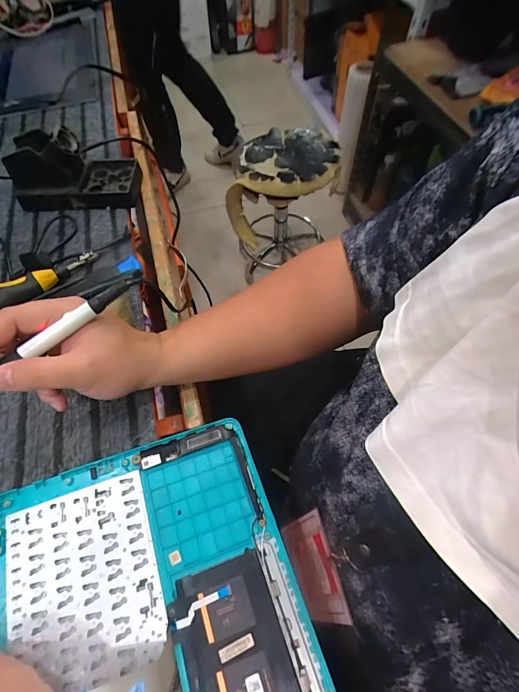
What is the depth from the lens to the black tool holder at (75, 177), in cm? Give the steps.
Edge pixels: (6, 171), (139, 166)
Actual size across the line of sight ~ 18.1 cm
Apparent size = sqrt((139 - 6)**2 + (171 - 166)**2) = 133 px
Focal length ~ 350 px
Distance = focal length * actual size / apparent size = 350 * 18.1 / 133 = 47.6 cm
